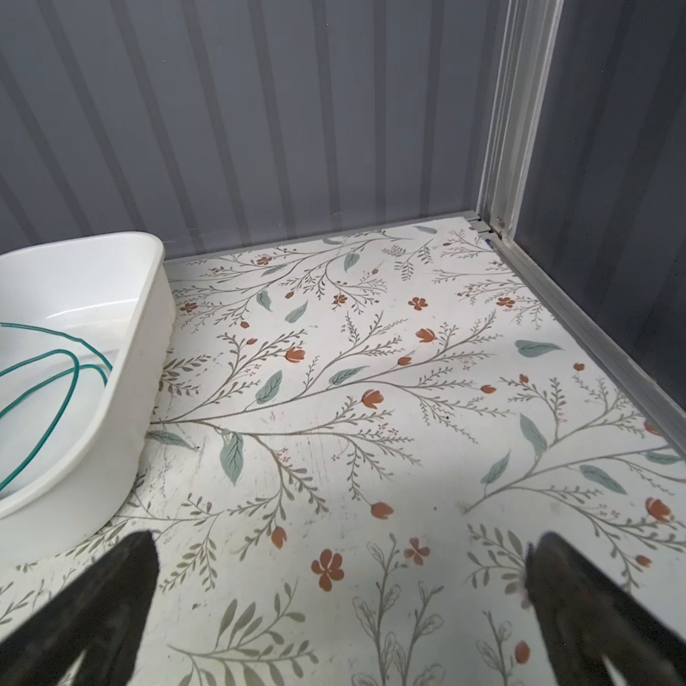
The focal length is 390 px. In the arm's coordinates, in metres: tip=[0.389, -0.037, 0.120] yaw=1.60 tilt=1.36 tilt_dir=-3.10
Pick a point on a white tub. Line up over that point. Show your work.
White tub: pixel (87, 287)
Where the gripper would land: (356, 677)
Error right in the picture ≈ -0.234 m
Error up in the picture ≈ 0.258 m
Picture right, in the arm's axes = (cos(yaw), sin(yaw)) = (cos(1.60), sin(1.60)) = (-0.029, 1.000)
Picture up, in the arm's axes = (-sin(yaw), cos(yaw)) = (-1.000, -0.029)
Move = error right × picture right + error up × picture up = -0.234 × (-0.029, 1.000) + 0.258 × (-1.000, -0.029) = (-0.251, -0.241) m
Target = tip + move = (0.389, -0.037) + (-0.251, -0.241) = (0.138, -0.278) m
Length of the move = √((-0.251)² + (-0.241)²) = 0.348 m
Lined up already (within 0.02 m)? 0.348 ≥ 0.02, so no
